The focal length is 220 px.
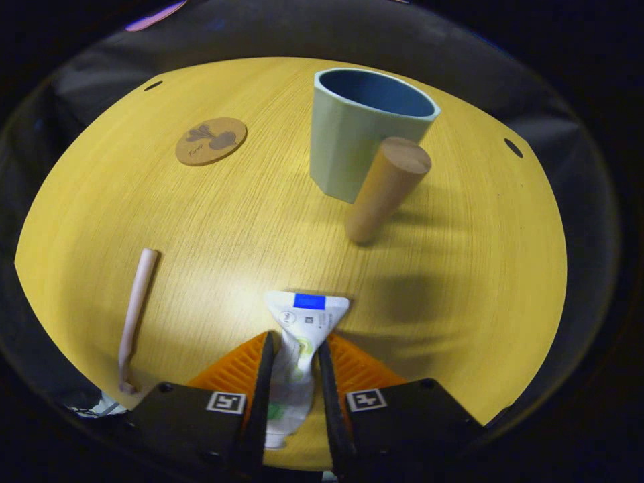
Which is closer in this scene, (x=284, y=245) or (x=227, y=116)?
(x=284, y=245)

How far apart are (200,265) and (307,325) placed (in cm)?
9.5

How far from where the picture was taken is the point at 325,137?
0.12 m

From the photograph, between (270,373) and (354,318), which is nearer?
(270,373)

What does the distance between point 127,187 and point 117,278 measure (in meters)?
0.12

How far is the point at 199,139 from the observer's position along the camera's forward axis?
0.18 metres

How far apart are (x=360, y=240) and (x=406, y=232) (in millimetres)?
49

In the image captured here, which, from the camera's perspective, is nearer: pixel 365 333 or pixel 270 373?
pixel 270 373

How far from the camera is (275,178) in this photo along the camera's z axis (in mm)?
177

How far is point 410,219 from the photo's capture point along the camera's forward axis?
177 millimetres

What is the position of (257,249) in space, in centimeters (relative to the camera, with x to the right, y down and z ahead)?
(-4.8, 0.7, 15.5)

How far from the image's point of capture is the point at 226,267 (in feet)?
0.48

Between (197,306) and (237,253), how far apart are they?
0.186 ft

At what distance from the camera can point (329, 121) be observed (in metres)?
0.11

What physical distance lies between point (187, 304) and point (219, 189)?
0.373 ft

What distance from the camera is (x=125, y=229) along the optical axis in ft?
0.48

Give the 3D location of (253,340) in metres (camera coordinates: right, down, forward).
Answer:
(-0.042, 0.071, 0.118)

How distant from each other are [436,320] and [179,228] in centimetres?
23.3

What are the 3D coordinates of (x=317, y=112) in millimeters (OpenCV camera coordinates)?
(0, -88, 108)

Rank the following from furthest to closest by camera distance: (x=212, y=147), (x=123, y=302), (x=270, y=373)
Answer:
(x=212, y=147) → (x=123, y=302) → (x=270, y=373)

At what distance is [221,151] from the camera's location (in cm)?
17.9

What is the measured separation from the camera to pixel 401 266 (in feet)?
0.53

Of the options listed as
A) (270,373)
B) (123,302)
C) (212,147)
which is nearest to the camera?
(270,373)
